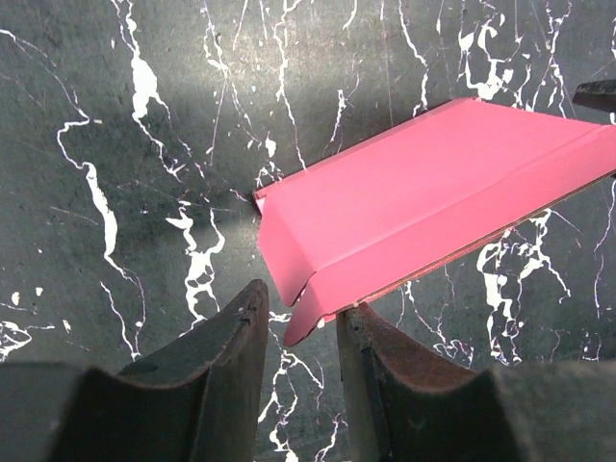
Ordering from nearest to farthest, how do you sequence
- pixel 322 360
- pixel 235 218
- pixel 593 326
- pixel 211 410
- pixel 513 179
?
pixel 211 410
pixel 513 179
pixel 235 218
pixel 322 360
pixel 593 326

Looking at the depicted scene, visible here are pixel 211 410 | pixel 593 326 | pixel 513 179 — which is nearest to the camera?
pixel 211 410

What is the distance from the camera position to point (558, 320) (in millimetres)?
309

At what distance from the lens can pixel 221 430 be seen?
68 millimetres

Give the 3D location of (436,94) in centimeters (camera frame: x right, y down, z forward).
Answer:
(7.3, -7.7, 23.7)

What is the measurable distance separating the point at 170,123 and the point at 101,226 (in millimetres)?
64

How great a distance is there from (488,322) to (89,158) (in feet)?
0.892

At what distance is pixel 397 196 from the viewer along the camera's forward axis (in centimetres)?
16.5

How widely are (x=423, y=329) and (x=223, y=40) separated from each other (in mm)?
214

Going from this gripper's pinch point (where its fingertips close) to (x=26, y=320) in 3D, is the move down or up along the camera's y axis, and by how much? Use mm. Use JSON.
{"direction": "down", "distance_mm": 28}

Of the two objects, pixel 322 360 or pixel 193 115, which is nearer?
pixel 193 115

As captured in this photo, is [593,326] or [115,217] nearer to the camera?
[115,217]

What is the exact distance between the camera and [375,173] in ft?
0.626

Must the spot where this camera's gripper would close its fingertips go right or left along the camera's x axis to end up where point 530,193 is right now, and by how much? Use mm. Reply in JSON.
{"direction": "right", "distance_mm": 76}

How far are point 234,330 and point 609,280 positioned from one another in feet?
1.075

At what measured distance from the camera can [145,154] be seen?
0.687 feet

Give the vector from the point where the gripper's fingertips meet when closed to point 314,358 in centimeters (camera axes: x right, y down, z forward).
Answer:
(0.7, 6.3, 11.9)

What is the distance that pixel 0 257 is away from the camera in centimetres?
20.7

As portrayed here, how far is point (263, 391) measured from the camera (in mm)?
266

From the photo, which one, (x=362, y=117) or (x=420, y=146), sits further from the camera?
(x=362, y=117)

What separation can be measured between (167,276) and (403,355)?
180 mm

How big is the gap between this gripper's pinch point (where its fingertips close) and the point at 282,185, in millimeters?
85

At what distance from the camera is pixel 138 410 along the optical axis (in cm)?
4.3

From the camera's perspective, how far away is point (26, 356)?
22.4 centimetres

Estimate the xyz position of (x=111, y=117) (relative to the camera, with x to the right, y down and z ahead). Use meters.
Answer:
(-0.095, -0.055, 0.201)

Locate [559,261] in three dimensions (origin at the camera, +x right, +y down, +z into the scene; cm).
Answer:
(17.9, 2.2, 29.3)

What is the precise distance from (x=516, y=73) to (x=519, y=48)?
0.045 ft
